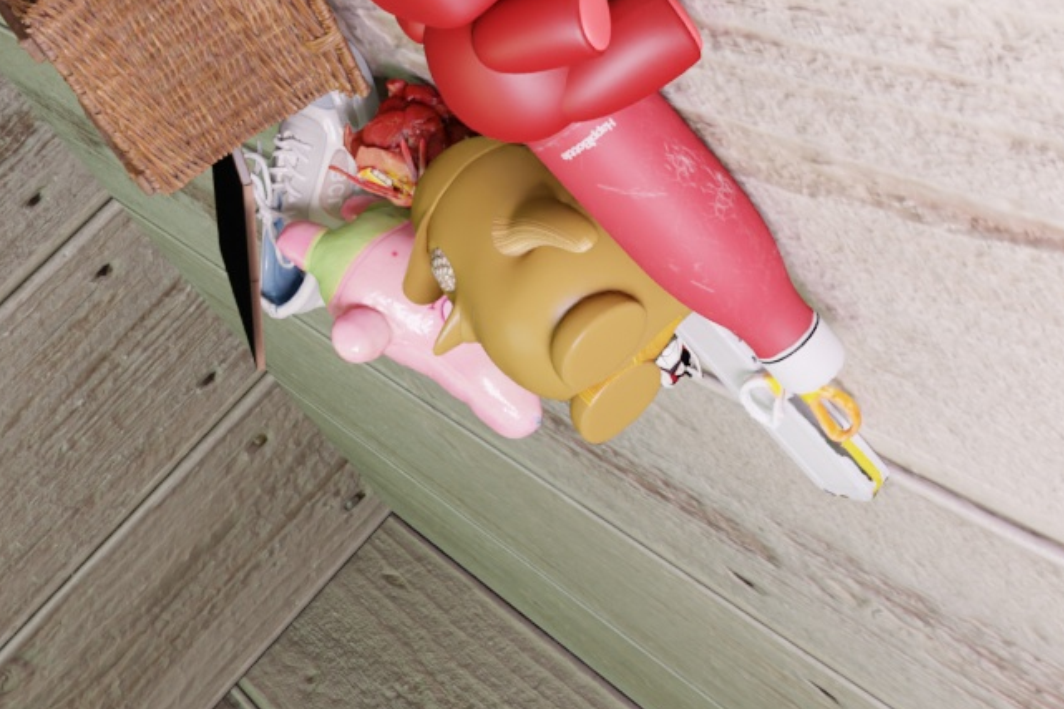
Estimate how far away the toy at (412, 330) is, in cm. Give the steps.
Opposite edges: (345, 205), (515, 439)
True size parallel to the image plane: about 21.4 cm
Apparent size = sqrt((515 - 345)^2 + (439 - 205)^2) = 289 px
Focal length: about 1520 px
Depth = focal length * true size / apparent size = 1520 * 21.4 / 289 = 112.6 cm
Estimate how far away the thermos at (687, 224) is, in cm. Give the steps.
Opposite edges: (593, 119), (826, 384)
True size parallel to the image plane: about 19.8 cm
Apparent size = sqrt((826 - 593)^2 + (384 - 119)^2) = 353 px
Depth = focal length * true size / apparent size = 1520 * 19.8 / 353 = 85.3 cm
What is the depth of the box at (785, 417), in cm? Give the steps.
Opposite edges: (673, 334), (886, 478)
True size parallel to the image plane: about 17.2 cm
Apparent size = sqrt((886 - 673)^2 + (478 - 334)^2) = 257 px
Depth = focal length * true size / apparent size = 1520 * 17.2 / 257 = 101.7 cm
